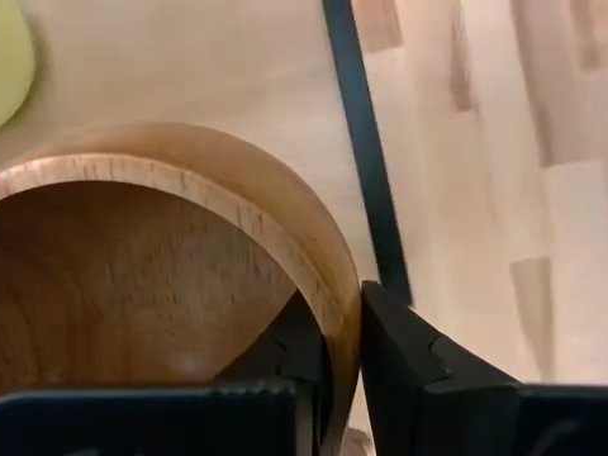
**Depth to the spot at pixel (556,88), please.**
About 320 mm

**Which lies at the greater depth: the spot at pixel (314,71) or the empty wooden cup near (129,274)?**
The spot at pixel (314,71)

**Say the depth of the spot at pixel (158,364).**
About 135 mm

